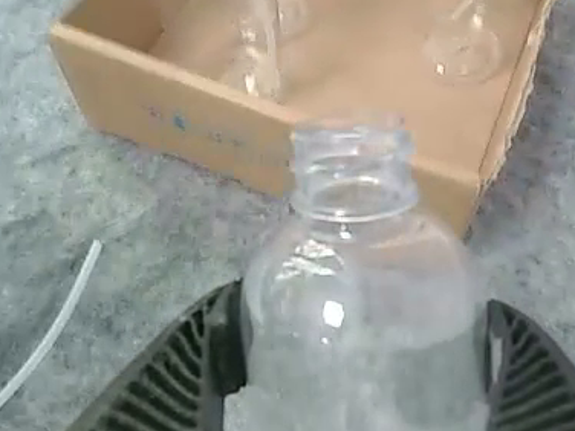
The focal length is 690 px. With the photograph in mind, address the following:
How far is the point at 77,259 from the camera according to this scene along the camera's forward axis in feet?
0.846

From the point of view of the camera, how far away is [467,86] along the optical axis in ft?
0.938

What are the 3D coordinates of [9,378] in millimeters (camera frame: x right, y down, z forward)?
(-89, 53, 238)

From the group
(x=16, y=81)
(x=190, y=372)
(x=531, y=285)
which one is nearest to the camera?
(x=190, y=372)

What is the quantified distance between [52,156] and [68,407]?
9.9 cm

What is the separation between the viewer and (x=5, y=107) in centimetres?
29.4

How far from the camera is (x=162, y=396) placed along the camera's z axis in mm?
106

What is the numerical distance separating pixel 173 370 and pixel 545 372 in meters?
0.059

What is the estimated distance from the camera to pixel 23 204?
27.1 cm

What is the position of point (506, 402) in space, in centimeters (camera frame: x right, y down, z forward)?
(3.3, 2.8, 10.1)

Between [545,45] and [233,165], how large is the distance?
0.153m

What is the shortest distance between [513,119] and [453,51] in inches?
2.71

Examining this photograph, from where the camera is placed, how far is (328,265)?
124mm

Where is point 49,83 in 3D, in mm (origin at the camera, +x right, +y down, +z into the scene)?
(-97, -55, 299)

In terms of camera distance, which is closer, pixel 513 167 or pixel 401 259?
pixel 401 259

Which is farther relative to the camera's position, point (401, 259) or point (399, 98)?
point (399, 98)

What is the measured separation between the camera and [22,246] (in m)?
0.262

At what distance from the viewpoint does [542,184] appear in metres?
0.261

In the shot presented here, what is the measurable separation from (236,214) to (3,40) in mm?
135

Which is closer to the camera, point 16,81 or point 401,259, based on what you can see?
point 401,259

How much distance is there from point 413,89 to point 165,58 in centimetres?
10.6

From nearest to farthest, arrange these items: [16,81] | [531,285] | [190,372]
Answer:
[190,372] → [531,285] → [16,81]

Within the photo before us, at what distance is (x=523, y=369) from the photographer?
0.354ft
